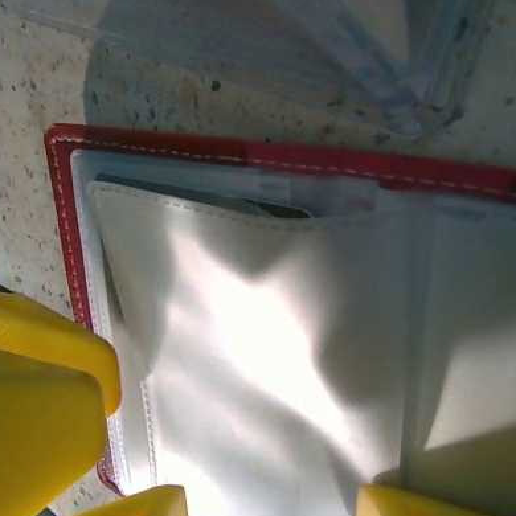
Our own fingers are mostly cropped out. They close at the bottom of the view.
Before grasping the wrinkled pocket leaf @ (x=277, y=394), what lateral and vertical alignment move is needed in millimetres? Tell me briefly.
Adjust 1 mm to the right and 18 mm up.

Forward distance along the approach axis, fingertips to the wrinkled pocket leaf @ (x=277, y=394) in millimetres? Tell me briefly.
10 mm more.

